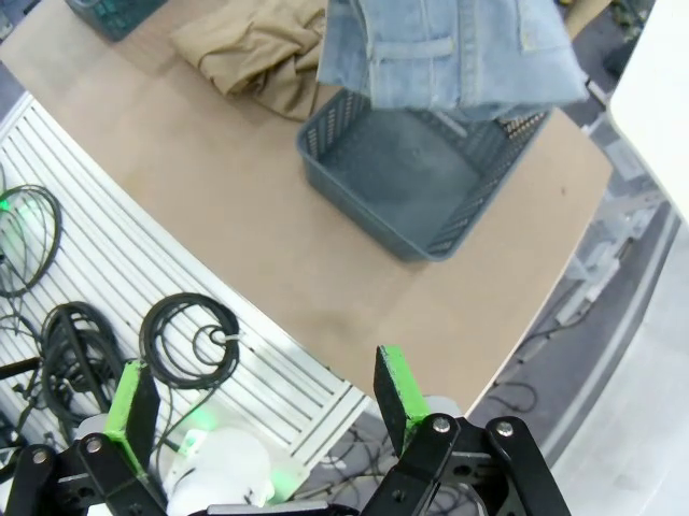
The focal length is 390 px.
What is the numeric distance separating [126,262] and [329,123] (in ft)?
1.54

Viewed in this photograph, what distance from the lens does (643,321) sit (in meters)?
1.40

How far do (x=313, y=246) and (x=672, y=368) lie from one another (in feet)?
4.85

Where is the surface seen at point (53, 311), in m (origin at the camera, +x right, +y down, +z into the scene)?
(-0.589, 0.088, 0.627)

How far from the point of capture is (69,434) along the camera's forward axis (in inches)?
23.75

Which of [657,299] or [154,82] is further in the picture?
[657,299]

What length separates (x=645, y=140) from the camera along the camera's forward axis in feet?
2.02

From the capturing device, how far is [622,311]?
1.53 meters

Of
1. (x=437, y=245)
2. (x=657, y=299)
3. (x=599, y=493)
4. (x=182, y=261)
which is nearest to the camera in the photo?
(x=437, y=245)

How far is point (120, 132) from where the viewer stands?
0.54 m

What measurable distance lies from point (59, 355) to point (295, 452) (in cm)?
50.1

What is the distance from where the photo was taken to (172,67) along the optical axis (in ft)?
1.83

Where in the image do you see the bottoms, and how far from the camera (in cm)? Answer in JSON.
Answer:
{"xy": [452, 48], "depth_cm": 23.1}

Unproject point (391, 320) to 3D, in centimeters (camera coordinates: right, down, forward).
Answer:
(6.7, 7.6, 54.8)

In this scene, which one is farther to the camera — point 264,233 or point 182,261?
point 182,261

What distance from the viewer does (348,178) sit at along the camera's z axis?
1.839 feet

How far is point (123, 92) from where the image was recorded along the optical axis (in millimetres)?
548

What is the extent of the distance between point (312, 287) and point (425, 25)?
38.6 cm
